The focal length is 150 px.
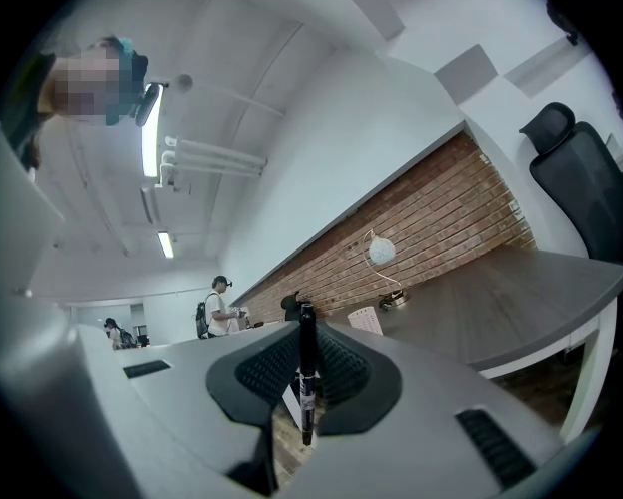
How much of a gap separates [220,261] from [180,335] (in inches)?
97.91

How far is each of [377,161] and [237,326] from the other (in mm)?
4899

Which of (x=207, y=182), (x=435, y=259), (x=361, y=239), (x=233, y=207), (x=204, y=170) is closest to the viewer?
(x=435, y=259)

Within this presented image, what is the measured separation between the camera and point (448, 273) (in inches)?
27.29

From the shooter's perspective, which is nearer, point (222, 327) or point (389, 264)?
point (389, 264)

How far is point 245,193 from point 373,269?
2484 mm

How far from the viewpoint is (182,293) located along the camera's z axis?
3479mm

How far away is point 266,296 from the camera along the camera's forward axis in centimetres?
241.8

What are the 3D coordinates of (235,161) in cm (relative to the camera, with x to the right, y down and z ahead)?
(-105.5, -122.3, 179.7)

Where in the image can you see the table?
[511,306]

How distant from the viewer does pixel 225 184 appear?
2.347m

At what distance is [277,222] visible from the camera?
176.8 cm

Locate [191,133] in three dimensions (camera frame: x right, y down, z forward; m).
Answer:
(-1.676, -1.618, 1.451)

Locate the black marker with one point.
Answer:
(306, 386)

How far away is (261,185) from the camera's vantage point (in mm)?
2046

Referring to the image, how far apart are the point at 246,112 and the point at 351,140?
1516 millimetres

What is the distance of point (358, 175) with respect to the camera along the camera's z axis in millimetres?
982

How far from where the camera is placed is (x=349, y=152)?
1.010 m

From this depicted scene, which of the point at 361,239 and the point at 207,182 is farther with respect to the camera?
the point at 207,182

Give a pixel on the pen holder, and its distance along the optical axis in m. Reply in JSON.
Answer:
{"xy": [365, 320], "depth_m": 0.425}
